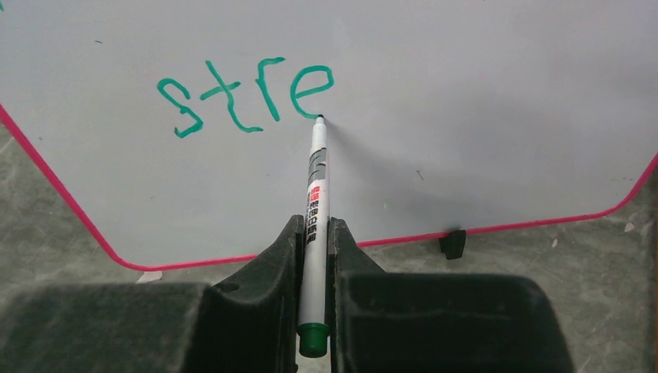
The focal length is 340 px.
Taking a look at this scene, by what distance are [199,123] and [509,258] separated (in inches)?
11.05

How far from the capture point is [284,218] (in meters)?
0.25

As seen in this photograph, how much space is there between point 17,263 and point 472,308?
1.292 ft

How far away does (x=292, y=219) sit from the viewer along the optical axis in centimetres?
15.0

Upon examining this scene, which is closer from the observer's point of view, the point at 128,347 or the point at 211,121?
the point at 128,347

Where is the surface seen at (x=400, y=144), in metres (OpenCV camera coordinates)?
(0.042, -0.026, 0.218)

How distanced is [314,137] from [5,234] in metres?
0.31

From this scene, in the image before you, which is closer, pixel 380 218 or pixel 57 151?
pixel 57 151

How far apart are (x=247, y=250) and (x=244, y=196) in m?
0.06

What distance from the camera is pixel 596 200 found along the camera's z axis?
269mm

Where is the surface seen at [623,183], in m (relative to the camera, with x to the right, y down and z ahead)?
(0.224, -0.001, 0.259)

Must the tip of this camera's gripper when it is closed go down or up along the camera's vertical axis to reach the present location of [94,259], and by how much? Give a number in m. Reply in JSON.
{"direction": "down", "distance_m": 0.047}

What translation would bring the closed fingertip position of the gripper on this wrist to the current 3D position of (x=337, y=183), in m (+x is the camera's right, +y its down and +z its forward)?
(0.007, -0.019, 0.085)

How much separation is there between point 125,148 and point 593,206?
34.8 cm

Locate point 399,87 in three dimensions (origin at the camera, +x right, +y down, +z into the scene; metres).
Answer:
(0.036, -0.055, 0.192)

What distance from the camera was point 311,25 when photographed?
166 mm

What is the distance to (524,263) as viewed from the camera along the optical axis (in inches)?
11.99

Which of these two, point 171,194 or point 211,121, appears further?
point 171,194

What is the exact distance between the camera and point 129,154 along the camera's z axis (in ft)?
0.66

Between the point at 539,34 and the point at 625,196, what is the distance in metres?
0.18

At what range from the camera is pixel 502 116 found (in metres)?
0.21

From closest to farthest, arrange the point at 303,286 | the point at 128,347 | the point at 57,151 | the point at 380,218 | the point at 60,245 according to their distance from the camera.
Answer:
the point at 128,347
the point at 303,286
the point at 57,151
the point at 380,218
the point at 60,245

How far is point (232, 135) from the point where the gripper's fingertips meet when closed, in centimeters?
9.1

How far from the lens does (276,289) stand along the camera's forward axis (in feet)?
0.25

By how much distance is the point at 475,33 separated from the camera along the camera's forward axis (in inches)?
6.91

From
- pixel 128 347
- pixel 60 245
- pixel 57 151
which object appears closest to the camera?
pixel 128 347

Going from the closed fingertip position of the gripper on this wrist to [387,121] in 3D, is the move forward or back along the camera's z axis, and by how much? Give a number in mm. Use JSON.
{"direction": "forward", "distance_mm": 56}
